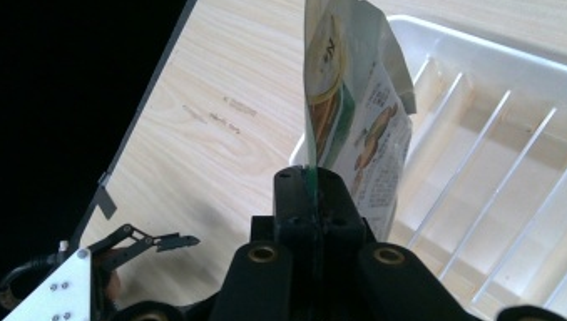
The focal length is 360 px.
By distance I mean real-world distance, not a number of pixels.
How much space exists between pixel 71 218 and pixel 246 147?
0.37 meters

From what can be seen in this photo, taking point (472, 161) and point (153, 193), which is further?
point (153, 193)

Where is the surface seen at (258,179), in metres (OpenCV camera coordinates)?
(-0.026, 0.020, 0.370)

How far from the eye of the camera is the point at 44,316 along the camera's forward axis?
0.25 metres

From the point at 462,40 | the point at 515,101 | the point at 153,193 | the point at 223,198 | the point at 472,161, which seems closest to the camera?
the point at 462,40

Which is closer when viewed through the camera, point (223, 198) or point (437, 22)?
point (437, 22)

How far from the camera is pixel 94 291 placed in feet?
0.91

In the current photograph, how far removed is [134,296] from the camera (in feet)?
1.39

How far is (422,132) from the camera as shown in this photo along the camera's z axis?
11.92 inches

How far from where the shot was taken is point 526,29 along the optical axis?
0.929 feet

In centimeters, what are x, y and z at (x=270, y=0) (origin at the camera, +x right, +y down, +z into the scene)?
(-1.5, -17.5, 40.1)

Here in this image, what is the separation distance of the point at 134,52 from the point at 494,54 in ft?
1.47

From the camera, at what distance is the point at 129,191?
455mm

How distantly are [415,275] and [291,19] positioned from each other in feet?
1.18

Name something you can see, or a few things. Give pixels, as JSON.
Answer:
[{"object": "pouch", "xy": [348, 126]}]

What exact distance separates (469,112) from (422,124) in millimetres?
35

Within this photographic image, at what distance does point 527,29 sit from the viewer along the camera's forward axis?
0.28 metres

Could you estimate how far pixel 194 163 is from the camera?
41.3 centimetres
